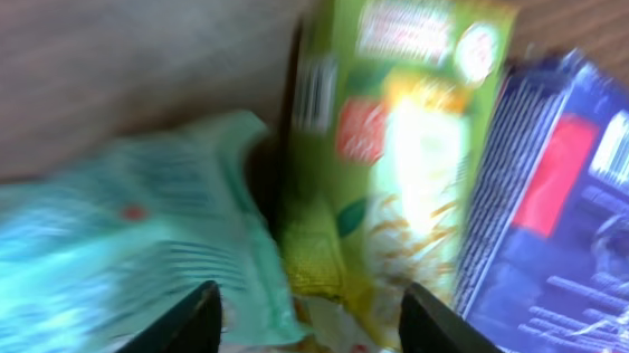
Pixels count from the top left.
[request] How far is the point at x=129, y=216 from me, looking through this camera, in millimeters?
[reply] 113 mm
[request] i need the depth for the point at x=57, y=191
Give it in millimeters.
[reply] 116 mm
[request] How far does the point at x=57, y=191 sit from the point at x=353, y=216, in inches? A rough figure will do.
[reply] 4 in
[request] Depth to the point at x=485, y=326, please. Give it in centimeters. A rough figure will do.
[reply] 14 cm
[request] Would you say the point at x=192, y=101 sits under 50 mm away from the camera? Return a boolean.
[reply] False
